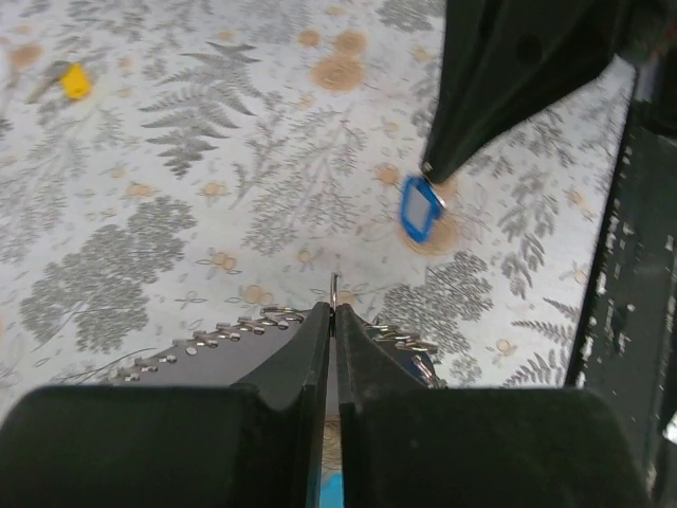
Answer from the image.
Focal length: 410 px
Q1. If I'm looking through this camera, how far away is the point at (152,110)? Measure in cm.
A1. 34.7 centimetres

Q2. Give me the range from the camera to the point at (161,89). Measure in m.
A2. 0.358 metres

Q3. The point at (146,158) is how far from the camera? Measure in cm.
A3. 32.4 centimetres

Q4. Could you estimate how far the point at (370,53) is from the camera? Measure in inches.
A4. 14.5 inches

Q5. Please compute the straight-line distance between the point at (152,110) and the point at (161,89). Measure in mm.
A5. 25 millimetres

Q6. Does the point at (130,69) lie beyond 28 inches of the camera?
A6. Nope

